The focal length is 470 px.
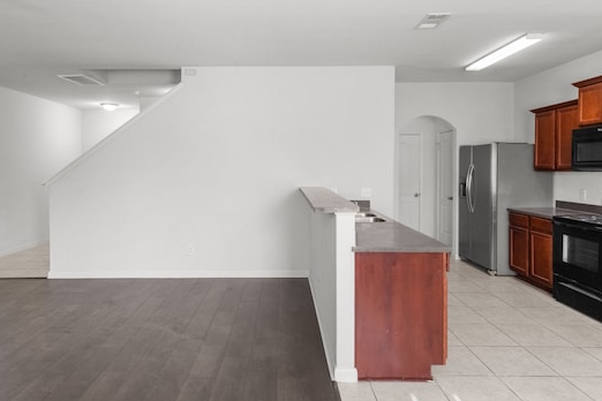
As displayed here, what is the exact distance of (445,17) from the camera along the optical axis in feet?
12.3

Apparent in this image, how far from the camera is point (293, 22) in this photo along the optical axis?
3824mm

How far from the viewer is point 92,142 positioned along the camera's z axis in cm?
917

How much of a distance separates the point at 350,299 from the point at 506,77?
465cm

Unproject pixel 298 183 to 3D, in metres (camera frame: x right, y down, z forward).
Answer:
(-0.04, -0.20, 5.62)

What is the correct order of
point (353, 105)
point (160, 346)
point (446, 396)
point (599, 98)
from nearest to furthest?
point (446, 396) → point (160, 346) → point (599, 98) → point (353, 105)

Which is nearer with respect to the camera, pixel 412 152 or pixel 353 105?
pixel 353 105

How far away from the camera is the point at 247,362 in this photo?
127 inches

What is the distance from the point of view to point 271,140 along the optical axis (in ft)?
18.3

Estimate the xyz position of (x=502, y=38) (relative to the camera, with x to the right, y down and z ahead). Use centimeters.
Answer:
(189, -152, 441)

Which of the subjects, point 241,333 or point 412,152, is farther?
point 412,152

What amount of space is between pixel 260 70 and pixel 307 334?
126 inches

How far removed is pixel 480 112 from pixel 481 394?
15.4ft

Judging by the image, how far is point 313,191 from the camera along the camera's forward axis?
15.0 ft

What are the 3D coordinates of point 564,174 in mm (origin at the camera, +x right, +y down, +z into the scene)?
(3124, -313, 5664)

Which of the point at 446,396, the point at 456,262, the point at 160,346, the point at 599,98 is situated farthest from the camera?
the point at 456,262

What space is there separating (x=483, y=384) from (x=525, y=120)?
4.42 m

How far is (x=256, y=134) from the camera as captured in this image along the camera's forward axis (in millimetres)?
5572

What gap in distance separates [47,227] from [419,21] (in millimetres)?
7254

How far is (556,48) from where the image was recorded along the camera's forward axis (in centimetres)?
481

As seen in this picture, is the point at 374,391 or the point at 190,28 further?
the point at 190,28

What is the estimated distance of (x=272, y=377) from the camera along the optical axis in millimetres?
3015

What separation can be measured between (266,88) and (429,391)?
3836 mm
